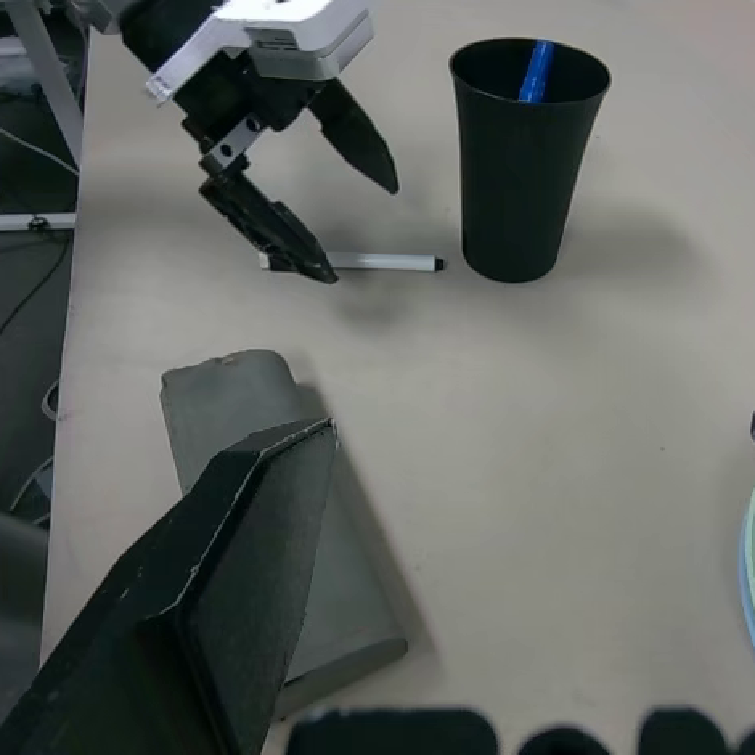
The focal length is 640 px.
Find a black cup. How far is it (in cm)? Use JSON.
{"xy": [527, 156], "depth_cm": 29.5}
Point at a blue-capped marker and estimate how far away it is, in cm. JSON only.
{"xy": [534, 69], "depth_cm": 32.4}
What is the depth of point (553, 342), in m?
0.326
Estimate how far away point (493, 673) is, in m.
0.215
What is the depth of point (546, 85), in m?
0.334
